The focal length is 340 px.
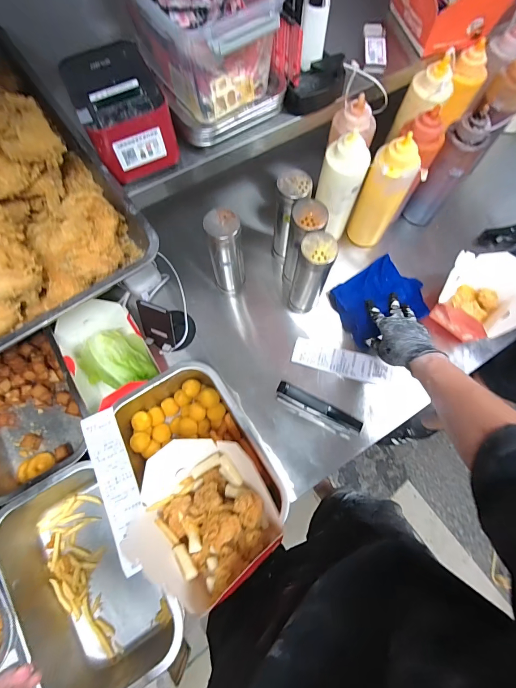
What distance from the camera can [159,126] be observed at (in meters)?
0.483

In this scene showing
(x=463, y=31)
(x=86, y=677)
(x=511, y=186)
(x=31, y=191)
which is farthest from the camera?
(x=511, y=186)

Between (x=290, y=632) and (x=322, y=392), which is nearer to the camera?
(x=290, y=632)

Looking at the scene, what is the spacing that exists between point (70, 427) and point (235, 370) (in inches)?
19.47

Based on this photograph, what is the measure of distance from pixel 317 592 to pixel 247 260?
82.2 centimetres

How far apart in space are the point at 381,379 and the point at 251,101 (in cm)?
55.2

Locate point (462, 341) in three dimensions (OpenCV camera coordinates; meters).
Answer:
(0.426, -0.005, 0.709)

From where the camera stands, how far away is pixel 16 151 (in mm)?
421

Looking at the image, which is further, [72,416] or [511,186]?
[511,186]

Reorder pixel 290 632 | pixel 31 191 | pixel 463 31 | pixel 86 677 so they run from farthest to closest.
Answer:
pixel 463 31, pixel 86 677, pixel 31 191, pixel 290 632

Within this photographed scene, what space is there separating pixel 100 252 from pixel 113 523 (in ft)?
1.318

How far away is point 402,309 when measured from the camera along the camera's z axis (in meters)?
0.645

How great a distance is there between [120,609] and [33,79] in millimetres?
889

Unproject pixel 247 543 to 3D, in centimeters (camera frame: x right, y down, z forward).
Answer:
(-1.5, 27.7, 47.2)

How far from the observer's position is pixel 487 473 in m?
0.347

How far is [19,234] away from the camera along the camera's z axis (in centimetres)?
41.0

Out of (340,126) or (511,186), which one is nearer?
(340,126)

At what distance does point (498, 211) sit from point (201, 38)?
2.743 ft

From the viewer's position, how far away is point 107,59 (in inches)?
19.61

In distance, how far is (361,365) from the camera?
0.693 meters

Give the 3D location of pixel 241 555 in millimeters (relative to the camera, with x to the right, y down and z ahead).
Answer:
(-23, 289, 466)

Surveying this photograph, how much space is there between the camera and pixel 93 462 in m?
0.543

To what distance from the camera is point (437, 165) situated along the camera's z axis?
0.662 metres
